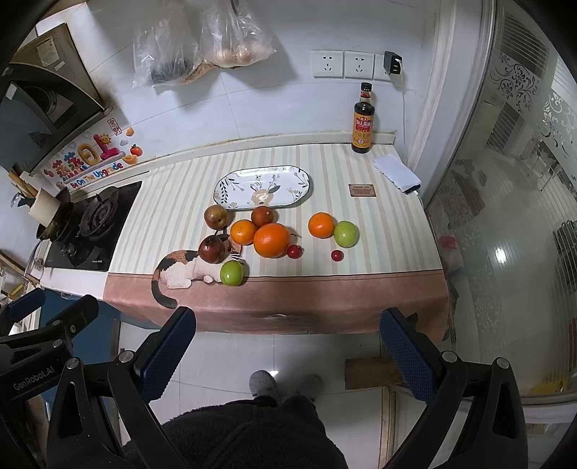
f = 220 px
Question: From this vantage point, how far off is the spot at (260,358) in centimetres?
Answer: approx. 111.1 centimetres

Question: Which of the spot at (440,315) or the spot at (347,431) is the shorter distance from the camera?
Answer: the spot at (440,315)

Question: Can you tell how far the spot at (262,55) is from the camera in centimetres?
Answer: approx. 38.6 centimetres

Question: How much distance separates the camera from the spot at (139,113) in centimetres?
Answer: approx. 55.4 centimetres

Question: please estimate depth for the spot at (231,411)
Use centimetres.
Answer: approx. 30.7 centimetres

